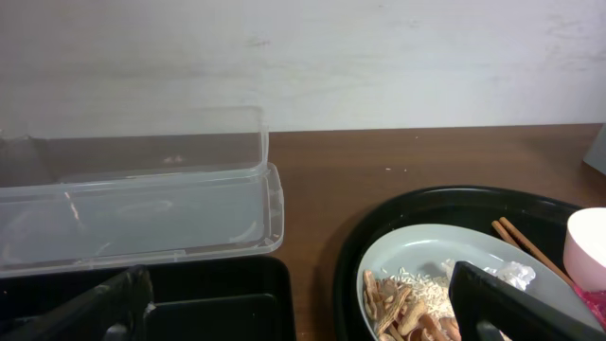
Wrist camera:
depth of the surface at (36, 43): 51.1 centimeters
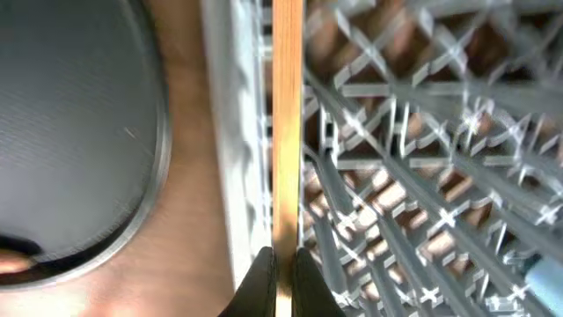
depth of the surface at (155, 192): 24.5 centimeters
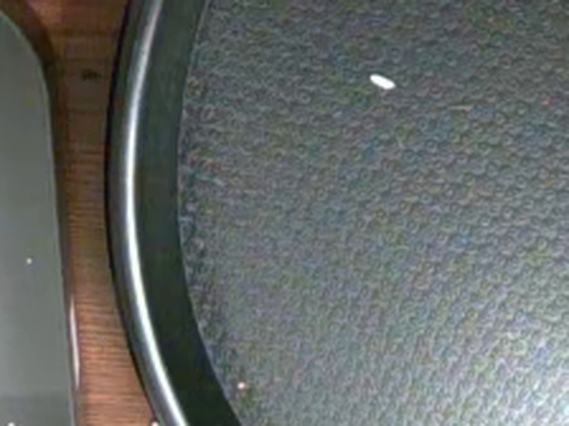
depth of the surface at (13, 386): 25.2 centimeters
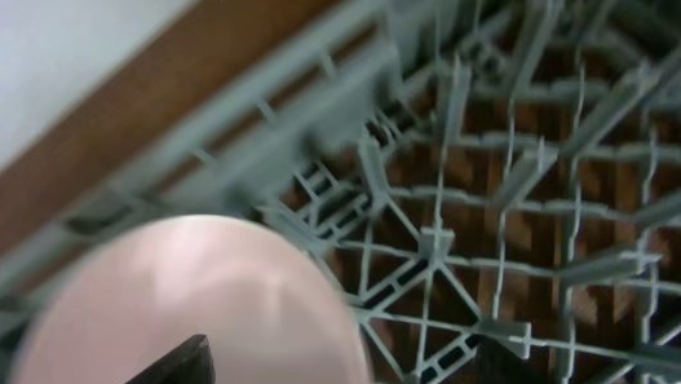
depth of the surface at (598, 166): 25.8 centimeters
